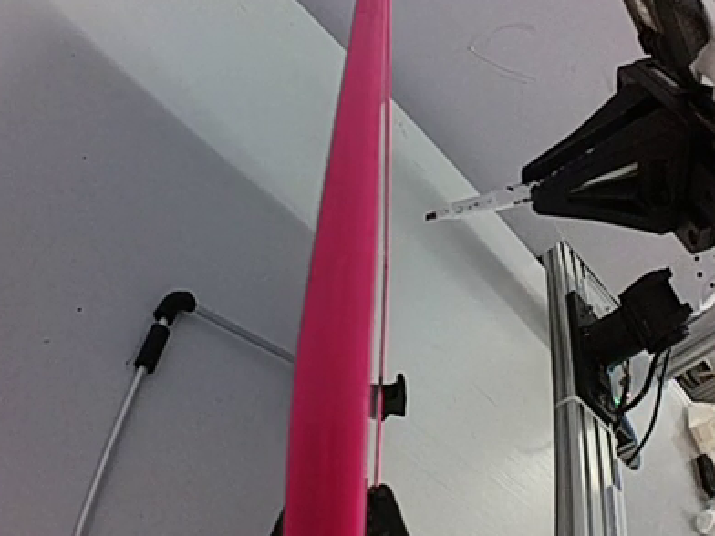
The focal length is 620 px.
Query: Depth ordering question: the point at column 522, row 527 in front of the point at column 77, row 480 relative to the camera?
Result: No
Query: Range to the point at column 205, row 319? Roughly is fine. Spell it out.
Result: Thirteen inches
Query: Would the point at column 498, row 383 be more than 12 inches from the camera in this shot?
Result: Yes
